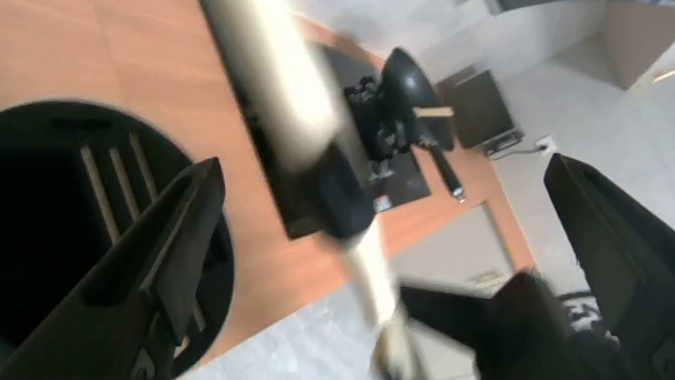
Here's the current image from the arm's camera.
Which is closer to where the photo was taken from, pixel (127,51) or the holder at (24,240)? the holder at (24,240)
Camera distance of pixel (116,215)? approx. 20.2 centimeters
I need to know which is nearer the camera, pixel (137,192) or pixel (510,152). pixel (137,192)
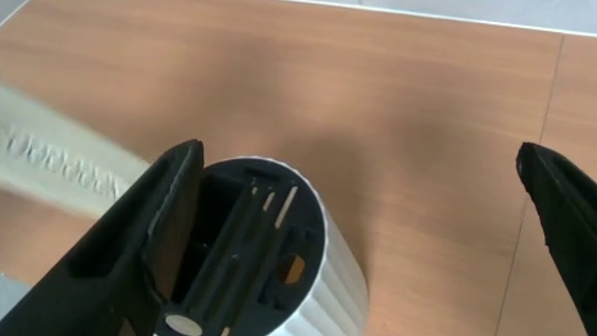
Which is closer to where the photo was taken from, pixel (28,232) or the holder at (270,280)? the holder at (270,280)
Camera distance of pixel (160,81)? approx. 75.7 centimeters
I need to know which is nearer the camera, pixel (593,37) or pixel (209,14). pixel (593,37)
